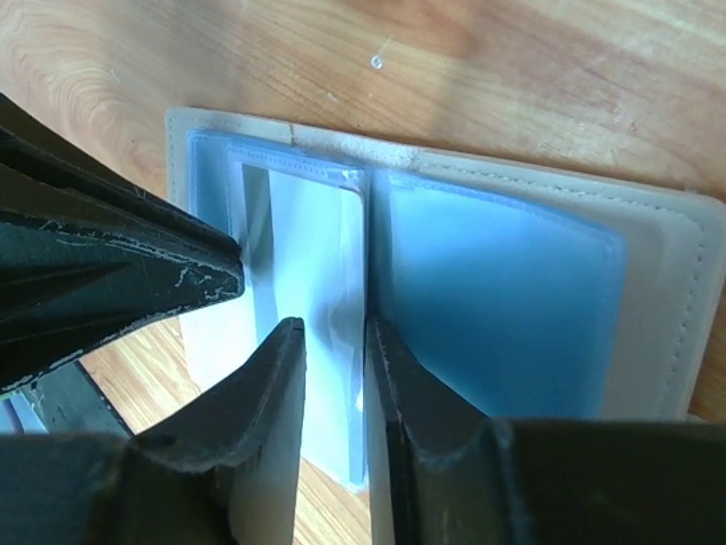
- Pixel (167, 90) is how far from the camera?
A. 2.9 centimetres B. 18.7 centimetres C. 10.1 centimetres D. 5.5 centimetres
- B
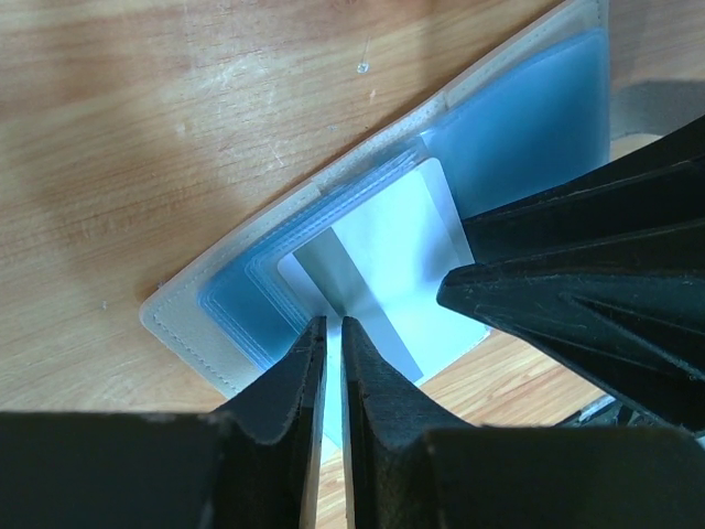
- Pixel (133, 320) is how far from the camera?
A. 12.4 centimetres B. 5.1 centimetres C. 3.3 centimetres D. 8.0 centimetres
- A
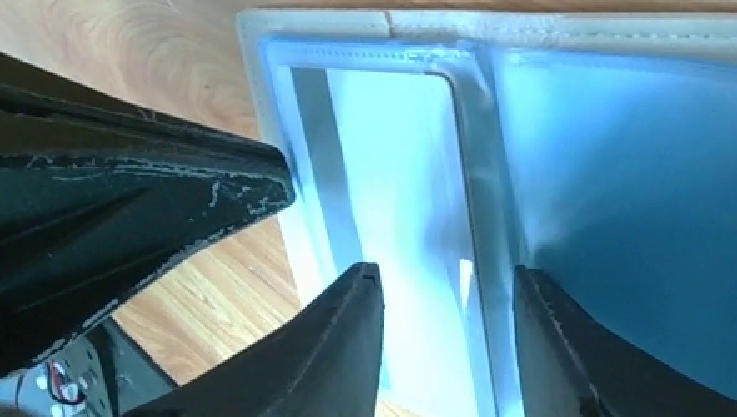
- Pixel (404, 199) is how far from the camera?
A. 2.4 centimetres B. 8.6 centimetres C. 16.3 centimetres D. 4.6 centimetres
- C
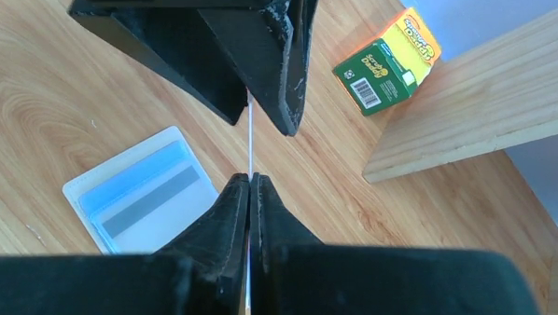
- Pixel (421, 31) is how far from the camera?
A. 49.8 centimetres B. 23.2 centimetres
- A
